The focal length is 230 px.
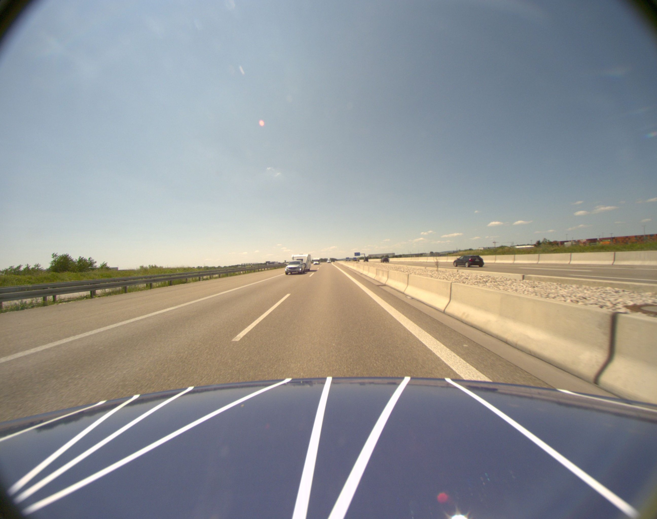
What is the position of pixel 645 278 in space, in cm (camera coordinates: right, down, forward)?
(1553, 83, 1134)

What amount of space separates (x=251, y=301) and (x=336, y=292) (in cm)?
395

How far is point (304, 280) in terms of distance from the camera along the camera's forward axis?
753 inches

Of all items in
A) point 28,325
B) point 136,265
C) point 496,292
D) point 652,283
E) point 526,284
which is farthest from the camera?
point 136,265

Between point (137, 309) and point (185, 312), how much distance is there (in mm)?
2660

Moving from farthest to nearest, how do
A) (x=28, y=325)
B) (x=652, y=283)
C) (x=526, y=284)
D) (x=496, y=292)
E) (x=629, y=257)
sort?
(x=629, y=257) → (x=652, y=283) → (x=28, y=325) → (x=526, y=284) → (x=496, y=292)

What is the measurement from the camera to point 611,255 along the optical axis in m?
19.7

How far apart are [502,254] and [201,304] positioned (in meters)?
37.6

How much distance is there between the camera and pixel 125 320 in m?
7.22

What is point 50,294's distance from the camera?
1032cm

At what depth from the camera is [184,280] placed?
66.4 feet

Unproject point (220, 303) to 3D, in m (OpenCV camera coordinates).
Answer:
(-4.48, 1.72, 9.49)

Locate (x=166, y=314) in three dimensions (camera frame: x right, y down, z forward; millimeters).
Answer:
(-5569, 1781, 7887)

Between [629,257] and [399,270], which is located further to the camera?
[629,257]

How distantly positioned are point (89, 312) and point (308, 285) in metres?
9.95

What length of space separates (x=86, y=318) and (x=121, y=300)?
4543 millimetres

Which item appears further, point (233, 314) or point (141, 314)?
point (141, 314)

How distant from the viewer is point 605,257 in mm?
20133

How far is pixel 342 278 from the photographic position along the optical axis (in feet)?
62.5

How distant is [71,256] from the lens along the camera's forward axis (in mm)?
74625

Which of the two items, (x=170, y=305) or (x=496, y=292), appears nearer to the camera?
(x=496, y=292)

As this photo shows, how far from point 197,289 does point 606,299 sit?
58.3ft

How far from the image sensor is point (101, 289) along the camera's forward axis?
12.6 m
